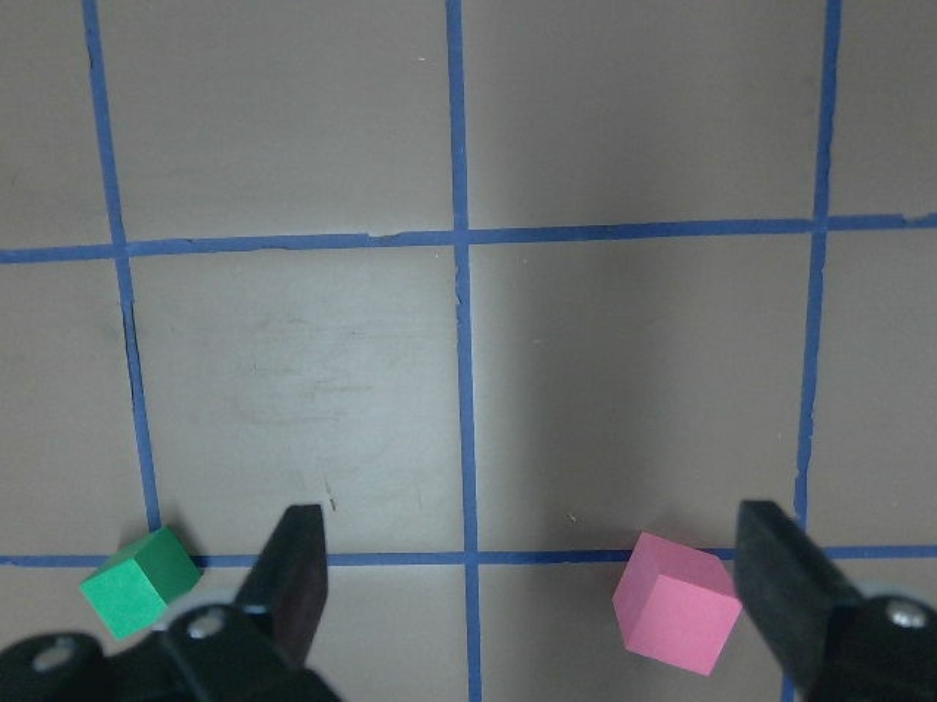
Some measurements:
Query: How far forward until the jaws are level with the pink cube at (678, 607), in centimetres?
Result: 25.6 cm more.
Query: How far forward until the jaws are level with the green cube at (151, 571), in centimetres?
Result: 28.1 cm more.
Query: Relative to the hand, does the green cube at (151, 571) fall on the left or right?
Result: I'd say left.
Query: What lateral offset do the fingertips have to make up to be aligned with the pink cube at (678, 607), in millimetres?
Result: 112 mm to the right to line up with the pink cube at (678, 607).
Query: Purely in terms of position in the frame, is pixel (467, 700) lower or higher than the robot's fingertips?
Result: In the frame, pixel (467, 700) appears lower than the robot's fingertips.
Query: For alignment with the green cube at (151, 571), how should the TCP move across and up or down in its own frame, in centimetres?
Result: Aligning the claw with the green cube at (151, 571) in gripper coordinates takes 24.7 cm to the left and 17.8 cm down.
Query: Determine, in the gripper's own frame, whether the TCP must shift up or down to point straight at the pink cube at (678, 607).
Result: In the tool frame, pointing straight at the pink cube at (678, 607) requires the gripper to move down.
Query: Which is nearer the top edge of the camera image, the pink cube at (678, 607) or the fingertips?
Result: The fingertips are closer to the top edge than the pink cube at (678, 607).
